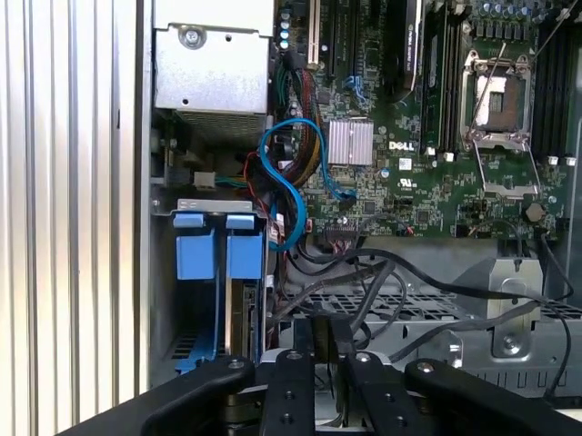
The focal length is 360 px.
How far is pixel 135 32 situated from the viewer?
13.89 inches

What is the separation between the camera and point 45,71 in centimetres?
34.3

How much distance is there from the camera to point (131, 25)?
13.84 inches

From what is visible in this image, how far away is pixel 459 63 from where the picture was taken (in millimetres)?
351

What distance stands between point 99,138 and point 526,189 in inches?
16.67

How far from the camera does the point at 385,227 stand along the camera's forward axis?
367 mm

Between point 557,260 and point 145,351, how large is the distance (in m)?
0.42

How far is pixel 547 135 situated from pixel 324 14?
263 millimetres

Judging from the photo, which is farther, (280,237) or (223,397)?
(280,237)

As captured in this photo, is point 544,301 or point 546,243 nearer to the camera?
point 544,301

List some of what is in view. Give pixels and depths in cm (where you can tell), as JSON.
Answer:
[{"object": "disk", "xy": [238, 318], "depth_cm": 22.5}, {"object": "looped blue cable", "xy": [283, 182]}]

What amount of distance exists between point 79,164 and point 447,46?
380 mm

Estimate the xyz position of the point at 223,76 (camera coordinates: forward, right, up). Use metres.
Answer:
(0.202, -0.039, 0.082)

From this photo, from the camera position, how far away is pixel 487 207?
37.6 cm

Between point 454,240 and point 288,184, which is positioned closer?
point 288,184

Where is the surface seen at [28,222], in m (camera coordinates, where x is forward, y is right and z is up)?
(0.350, -0.259, 0.000)

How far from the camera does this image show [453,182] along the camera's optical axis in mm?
371

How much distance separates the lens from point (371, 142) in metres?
0.35
